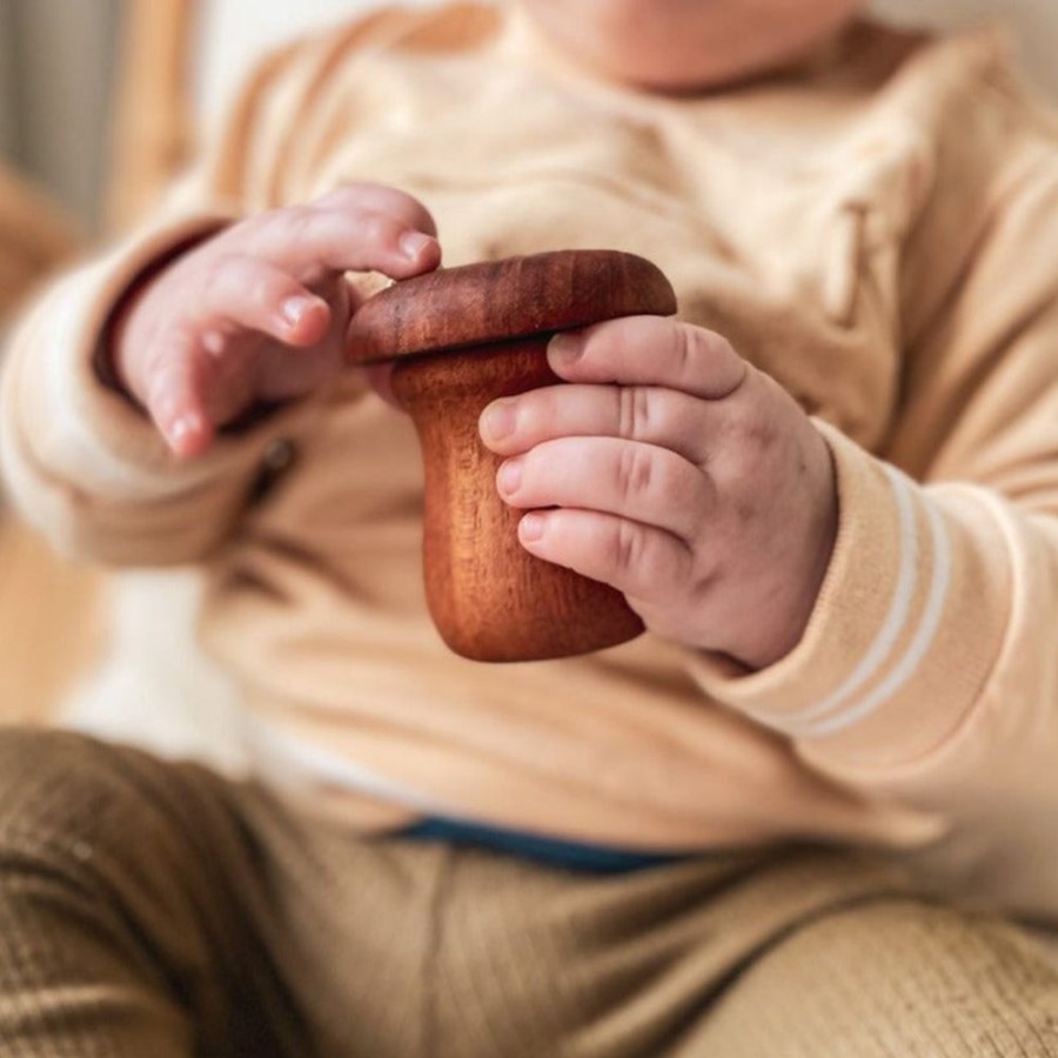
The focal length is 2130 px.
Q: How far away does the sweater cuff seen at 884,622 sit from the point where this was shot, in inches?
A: 15.7
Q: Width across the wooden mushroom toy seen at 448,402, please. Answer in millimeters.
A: 48
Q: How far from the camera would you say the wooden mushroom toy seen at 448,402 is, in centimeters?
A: 35.8
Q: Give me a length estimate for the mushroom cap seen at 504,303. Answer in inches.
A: 2.0
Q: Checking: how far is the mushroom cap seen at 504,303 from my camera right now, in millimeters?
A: 337
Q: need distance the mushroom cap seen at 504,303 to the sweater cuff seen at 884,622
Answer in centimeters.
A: 10.7
